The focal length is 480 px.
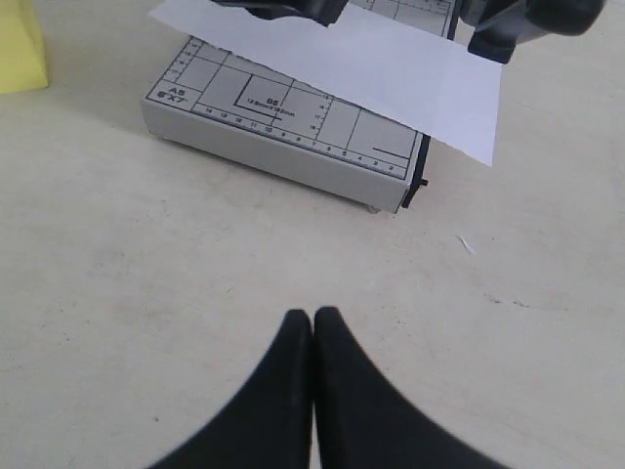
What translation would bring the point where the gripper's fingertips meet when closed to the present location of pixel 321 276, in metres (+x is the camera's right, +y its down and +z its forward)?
(0.005, 0.005, 0.177)

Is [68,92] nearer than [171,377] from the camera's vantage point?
No

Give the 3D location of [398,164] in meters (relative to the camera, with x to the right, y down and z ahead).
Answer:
(0.056, -0.031, 0.303)

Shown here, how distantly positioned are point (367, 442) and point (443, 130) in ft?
0.936

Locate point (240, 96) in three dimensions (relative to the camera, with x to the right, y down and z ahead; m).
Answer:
(-0.047, -0.079, 0.322)

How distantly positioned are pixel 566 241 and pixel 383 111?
0.153 meters

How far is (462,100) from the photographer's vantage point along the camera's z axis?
0.344 meters

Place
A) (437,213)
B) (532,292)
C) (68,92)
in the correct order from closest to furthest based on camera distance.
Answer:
(532,292)
(437,213)
(68,92)

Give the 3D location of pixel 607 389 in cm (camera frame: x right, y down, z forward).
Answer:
(16.8, 9.9, 27.5)

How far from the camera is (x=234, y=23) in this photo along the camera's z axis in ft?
1.192

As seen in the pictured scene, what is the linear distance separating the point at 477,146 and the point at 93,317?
258 mm

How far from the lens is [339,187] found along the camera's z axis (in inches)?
12.50

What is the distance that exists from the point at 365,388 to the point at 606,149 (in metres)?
0.389

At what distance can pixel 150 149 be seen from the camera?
33.9 centimetres

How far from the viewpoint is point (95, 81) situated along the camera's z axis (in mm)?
370

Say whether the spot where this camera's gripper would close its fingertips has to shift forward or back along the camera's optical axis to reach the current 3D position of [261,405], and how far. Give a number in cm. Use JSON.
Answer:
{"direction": "back", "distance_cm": 4.4}

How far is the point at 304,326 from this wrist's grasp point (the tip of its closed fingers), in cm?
1.9

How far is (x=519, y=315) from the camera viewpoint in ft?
0.971

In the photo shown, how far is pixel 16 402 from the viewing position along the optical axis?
23.9cm

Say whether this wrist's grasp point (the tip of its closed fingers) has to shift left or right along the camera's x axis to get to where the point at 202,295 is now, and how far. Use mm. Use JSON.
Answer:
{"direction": "left", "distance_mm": 65}

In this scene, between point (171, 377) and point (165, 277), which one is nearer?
point (171, 377)

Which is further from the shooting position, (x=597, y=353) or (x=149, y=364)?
(x=597, y=353)

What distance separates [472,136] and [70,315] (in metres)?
0.270

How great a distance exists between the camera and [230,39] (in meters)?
0.352

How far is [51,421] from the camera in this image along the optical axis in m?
0.236

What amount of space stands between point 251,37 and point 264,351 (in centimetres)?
22.5

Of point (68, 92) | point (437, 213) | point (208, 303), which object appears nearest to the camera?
point (208, 303)
